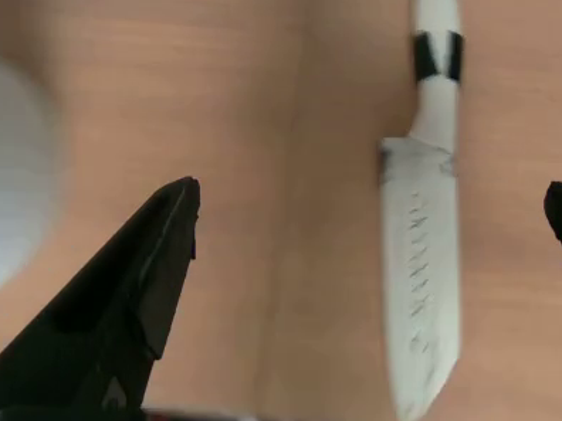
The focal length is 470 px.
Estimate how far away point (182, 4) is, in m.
0.32
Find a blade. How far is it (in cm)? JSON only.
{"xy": [420, 245], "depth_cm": 27.2}
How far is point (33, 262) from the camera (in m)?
0.28
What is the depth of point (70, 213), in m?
0.28
